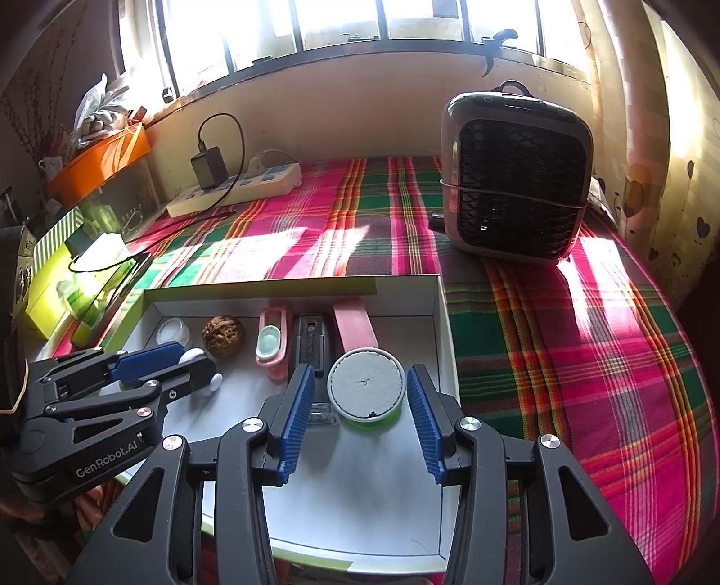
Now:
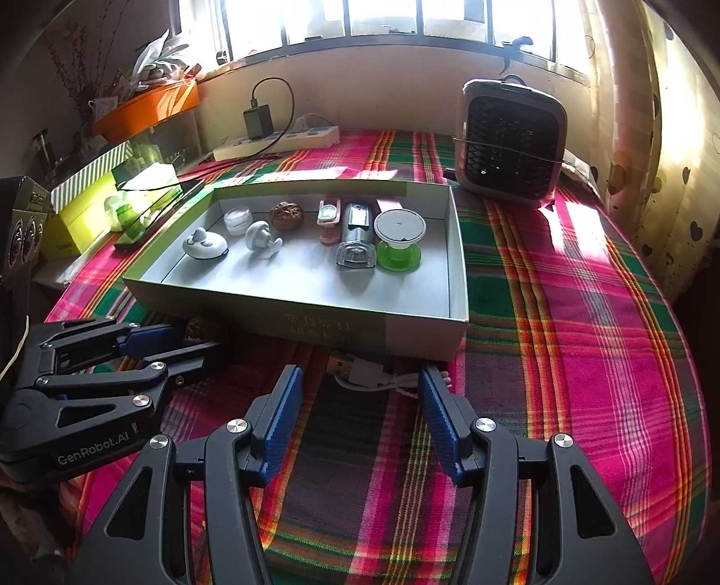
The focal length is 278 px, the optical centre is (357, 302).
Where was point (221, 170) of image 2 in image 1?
[172, 235]
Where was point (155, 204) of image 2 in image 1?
[107, 284]
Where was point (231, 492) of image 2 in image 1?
on the gripper
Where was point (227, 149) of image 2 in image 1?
[180, 204]
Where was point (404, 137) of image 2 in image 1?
[377, 167]
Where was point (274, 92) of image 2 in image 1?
[223, 130]
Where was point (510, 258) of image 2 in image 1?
[526, 373]
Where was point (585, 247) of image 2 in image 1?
[613, 313]
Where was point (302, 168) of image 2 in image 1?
[254, 231]
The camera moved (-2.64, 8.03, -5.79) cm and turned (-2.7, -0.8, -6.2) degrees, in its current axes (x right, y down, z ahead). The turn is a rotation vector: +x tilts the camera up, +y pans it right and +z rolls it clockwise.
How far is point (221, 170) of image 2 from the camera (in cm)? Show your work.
In image 1: (172, 235)
Lens distortion: too large to triangulate
Estimated depth ≈ 41.0 cm
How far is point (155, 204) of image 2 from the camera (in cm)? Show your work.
In image 1: (107, 284)
Lens distortion: too large to triangulate
Estimated depth ≈ 33.4 cm
